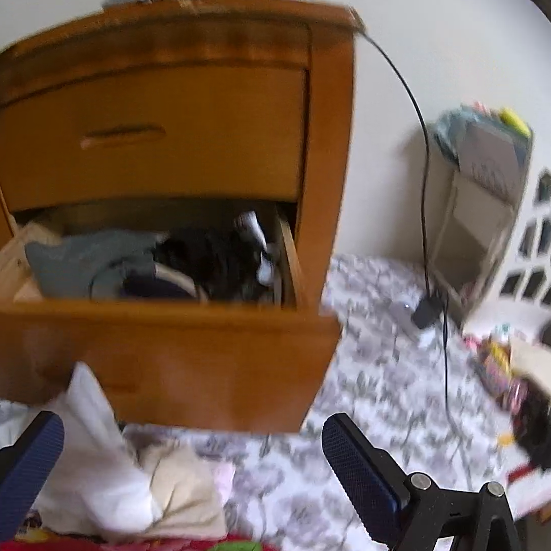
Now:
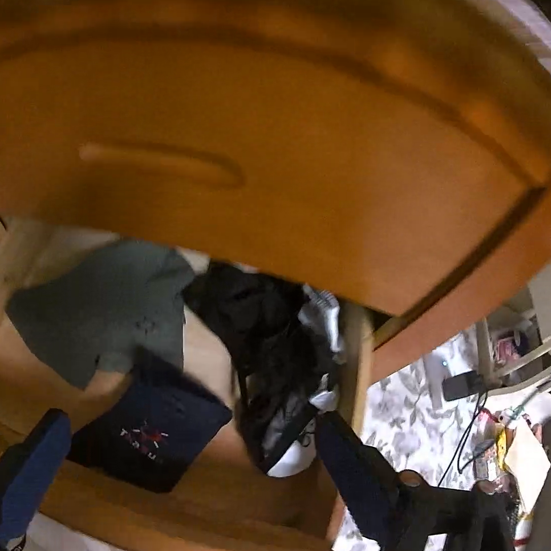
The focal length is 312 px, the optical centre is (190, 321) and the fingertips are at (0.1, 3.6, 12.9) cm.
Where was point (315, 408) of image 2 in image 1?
[264, 285]
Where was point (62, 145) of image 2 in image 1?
[70, 142]
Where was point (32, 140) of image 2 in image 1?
[52, 143]
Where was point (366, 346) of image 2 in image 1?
[285, 235]
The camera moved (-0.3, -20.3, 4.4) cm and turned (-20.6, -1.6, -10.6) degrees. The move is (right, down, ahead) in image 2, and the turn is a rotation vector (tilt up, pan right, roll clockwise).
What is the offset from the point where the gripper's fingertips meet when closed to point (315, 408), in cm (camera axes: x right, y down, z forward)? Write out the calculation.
Same point in image 1: (264, 285)
Lens distortion: large, but it mostly cancels out here
Corrected for the turn = (264, 285) rotated by (20.6, 1.6, 10.6) degrees = (299, 179)
Parallax in y = 179 − 408 = -229 px
Pixels from centre = 179 − 321 = -142 px
Depth = (focal length × move down − pixels from centre × move ahead) / parallax = (312 × (-20.3) − (-142) × 4.4) / (-229) = (-6333.6 − (-624.8)) / (-229) = -5708.8 / (-229) = 24.9 cm
Right of the camera ≈ 10.9 cm
Down from the camera ≈ 7.5 cm
From the fingertips = (right, down, depth) − fingertips = (10.9, 7.5, 24.9) − (0.1, 3.6, 12.9) = (10.8, 3.9, 12.0) cm
Between the fingers? no
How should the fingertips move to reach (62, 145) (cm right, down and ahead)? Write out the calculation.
Same point in image 1: (70, 142)
Lens distortion: too large to triangulate
Depth ≈ 15.2 cm
Right of the camera ≈ -7.6 cm
Down from the camera ≈ -10.4 cm
From the fingertips = (right, down, depth) − fingertips = (-7.6, -10.4, 15.2) − (0.1, 3.6, 12.9) = (-7.7, -14.0, 2.3) cm
Between the fingers? no
